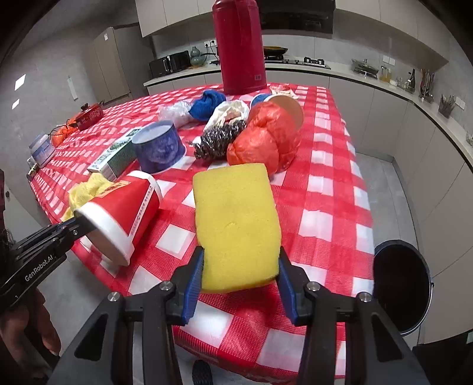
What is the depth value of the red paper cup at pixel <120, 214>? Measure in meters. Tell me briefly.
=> Roughly 0.132 m.
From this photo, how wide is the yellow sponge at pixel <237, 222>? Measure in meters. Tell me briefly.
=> That'd be about 0.055 m.
